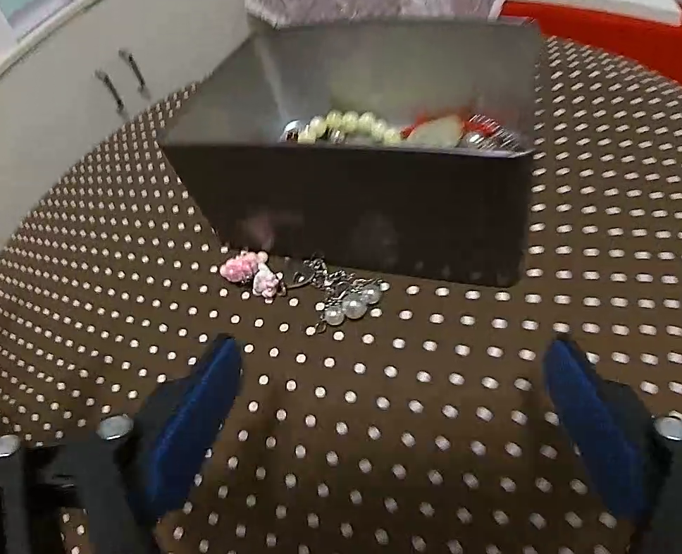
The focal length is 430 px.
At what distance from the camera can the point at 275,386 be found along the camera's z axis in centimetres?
16.4

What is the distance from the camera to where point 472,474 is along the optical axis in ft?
0.423

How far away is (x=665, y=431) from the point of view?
6.1 cm

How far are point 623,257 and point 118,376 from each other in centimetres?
23.0

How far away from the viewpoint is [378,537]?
0.409 ft

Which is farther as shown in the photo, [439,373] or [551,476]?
[439,373]

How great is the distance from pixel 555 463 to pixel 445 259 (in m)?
0.085

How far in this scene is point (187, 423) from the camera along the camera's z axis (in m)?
0.082

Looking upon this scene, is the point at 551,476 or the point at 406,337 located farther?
the point at 406,337

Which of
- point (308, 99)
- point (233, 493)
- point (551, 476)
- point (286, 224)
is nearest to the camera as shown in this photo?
point (551, 476)

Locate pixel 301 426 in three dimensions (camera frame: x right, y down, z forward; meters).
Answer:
(-0.015, 0.055, 0.153)

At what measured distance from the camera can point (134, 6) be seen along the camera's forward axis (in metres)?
0.676

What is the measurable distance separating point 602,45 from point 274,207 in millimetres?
1297

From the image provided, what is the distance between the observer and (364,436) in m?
0.145

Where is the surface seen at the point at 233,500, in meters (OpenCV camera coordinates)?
(-0.041, 0.082, 0.142)

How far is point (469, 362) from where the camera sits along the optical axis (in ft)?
0.494

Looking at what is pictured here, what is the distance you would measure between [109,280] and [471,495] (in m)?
0.205

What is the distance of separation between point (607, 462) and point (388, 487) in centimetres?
8.3

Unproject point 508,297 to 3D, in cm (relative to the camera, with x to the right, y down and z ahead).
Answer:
(6.5, 0.9, 16.1)

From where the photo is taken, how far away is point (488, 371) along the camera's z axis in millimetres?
147

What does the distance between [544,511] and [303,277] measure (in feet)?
0.439

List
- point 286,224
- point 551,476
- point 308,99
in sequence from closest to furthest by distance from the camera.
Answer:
point 551,476 → point 286,224 → point 308,99

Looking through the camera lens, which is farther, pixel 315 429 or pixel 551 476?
pixel 315 429
